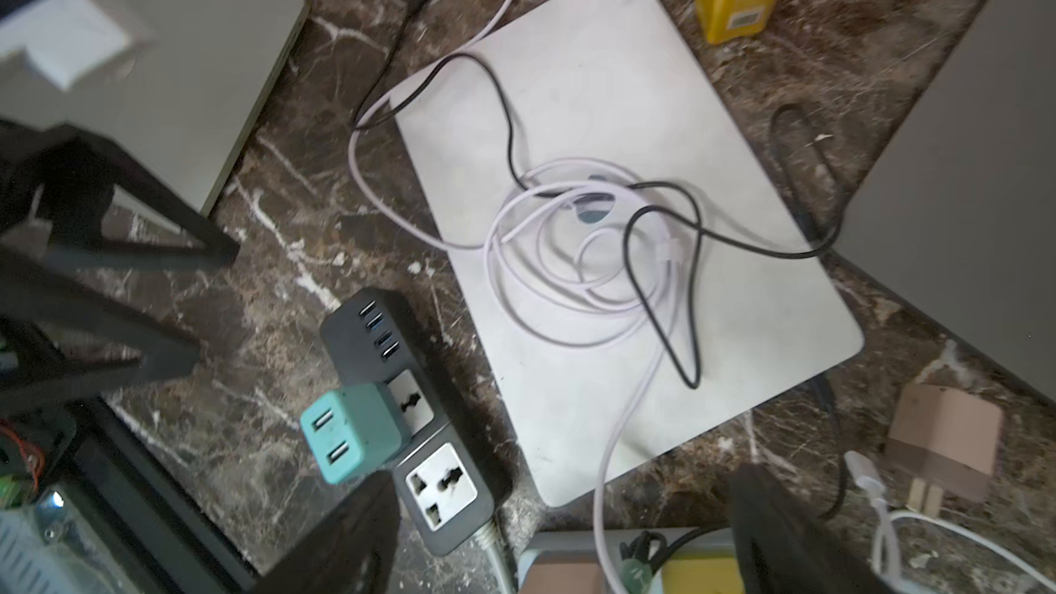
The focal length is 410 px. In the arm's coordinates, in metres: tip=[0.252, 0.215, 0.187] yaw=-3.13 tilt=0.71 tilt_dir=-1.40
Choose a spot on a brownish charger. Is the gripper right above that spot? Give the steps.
Brownish charger: pixel (944, 443)
Where the gripper would land: (604, 410)
Error right in the picture ~ 0.168 m
Error up in the picture ~ -0.009 m
Picture right, in the arm's axes = (cos(yaw), sin(yaw)) = (cos(-3.13), sin(-3.13)) = (-1.000, -0.012)
Picture up, in the arm's axes = (-sin(yaw), cos(yaw)) = (0.012, -1.000)
Move = error right * picture right + error up * picture up = 0.168 * (-1.000, -0.012) + (-0.009) * (0.012, -1.000) = (-0.168, 0.007) m
Goal = tip + move = (0.252, 0.215) + (-0.168, 0.007) = (0.084, 0.222) m
Length of the move = sqrt((-0.168)**2 + 0.007**2) = 0.168 m
Lined up (within 0.02 m)? 0.168 >= 0.02, so no
